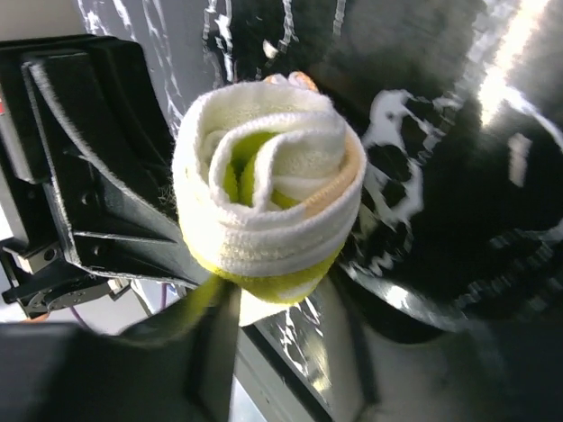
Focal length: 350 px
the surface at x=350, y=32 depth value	10.0 centimeters
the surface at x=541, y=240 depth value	8.1 centimeters
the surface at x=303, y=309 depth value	19.6 centimeters
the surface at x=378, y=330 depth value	7.1 centimeters
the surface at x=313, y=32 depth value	11.0 centimeters
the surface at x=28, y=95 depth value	12.9 centimeters
